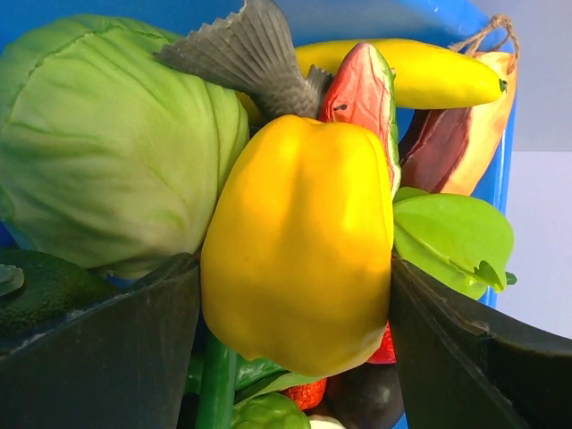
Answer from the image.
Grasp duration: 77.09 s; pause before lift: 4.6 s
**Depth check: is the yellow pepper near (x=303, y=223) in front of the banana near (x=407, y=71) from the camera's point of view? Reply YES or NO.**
YES

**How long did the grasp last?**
77.09 s

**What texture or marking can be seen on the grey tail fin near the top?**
Fine ridged lines

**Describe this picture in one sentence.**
A gripper's two dark fingers are around a yellow pepper above a blue container filled with toy-like fruit and vegetables and a fish tail.

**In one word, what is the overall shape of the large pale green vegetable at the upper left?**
Round

